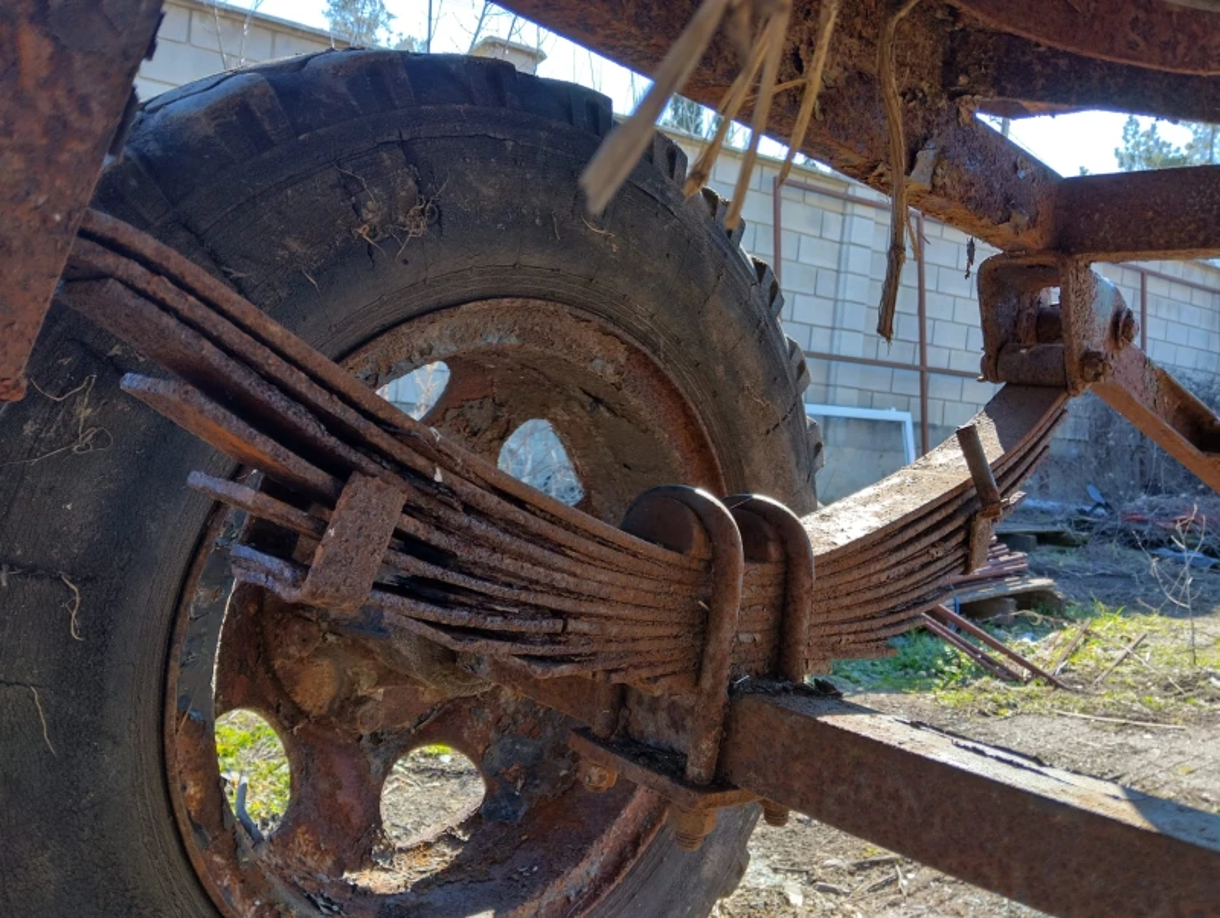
the surface at column 362, row 258 depth estimate (cm) ... 106.0
the wheel spoke opening at column 253, row 770 depth (from camera) (cm) ... 150.6
the wheel rim at column 427, row 683 depth value (cm) ... 113.5
front-most of the surface at column 256, row 638, the surface at column 333, row 438 ... surface at column 333, row 438
camera-to-surface at column 250, row 224 distance (cm) ... 102.6
point-to-point distance the wheel rim at column 427, row 683–the wheel spoke opening at column 253, row 770 (cm) ... 44.1
3D distance between the surface at column 333, row 438 and the surface at column 362, row 258 (cm) ... 16.7
